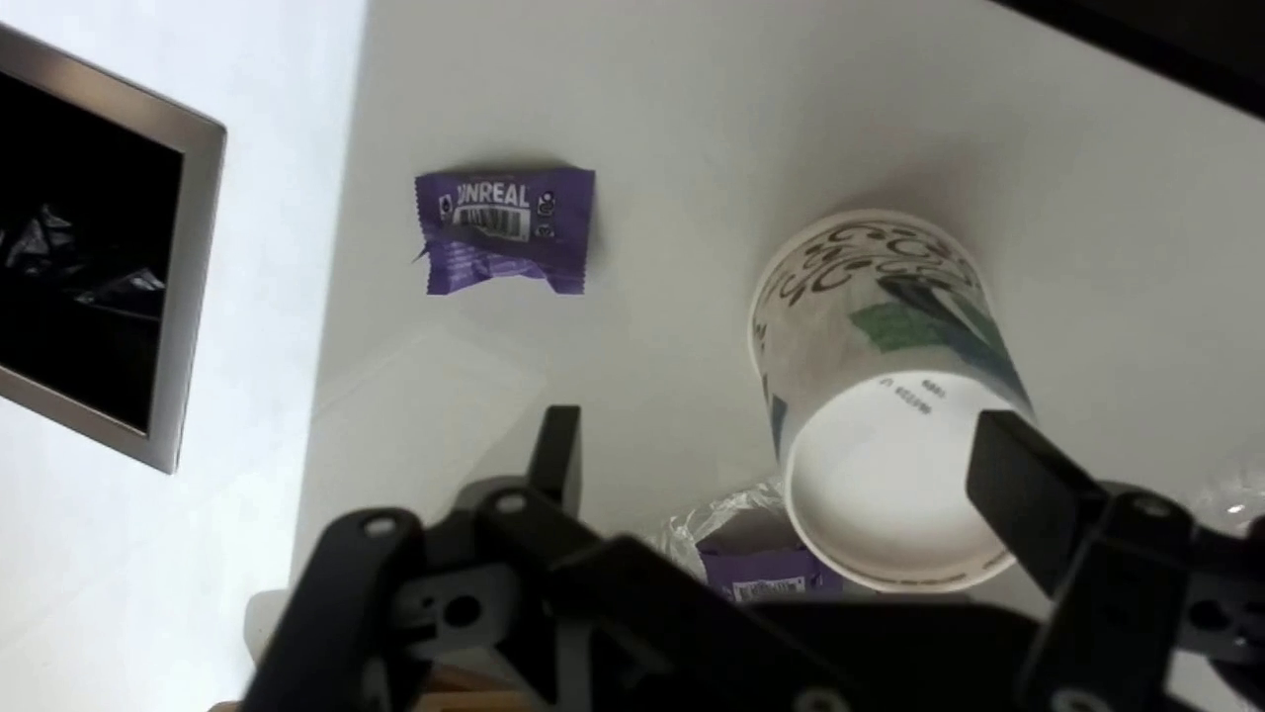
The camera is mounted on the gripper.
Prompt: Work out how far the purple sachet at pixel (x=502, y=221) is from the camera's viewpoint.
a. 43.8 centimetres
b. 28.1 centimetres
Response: b

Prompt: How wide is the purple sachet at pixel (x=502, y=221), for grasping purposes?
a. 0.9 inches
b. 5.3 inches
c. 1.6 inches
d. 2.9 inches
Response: c

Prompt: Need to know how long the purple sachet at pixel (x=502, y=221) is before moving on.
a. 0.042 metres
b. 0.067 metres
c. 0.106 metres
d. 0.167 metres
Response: b

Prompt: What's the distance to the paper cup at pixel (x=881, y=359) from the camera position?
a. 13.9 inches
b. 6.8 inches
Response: b

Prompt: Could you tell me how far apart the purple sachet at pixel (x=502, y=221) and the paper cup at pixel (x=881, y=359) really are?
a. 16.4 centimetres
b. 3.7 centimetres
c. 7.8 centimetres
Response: a

